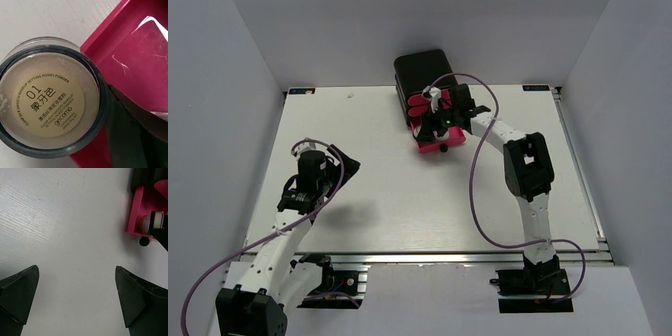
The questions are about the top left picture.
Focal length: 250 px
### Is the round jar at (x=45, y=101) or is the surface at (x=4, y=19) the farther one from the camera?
The surface at (x=4, y=19).

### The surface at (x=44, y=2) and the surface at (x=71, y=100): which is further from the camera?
The surface at (x=44, y=2).

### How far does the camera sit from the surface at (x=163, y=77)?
~20 cm.

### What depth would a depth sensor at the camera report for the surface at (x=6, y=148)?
~24 cm.

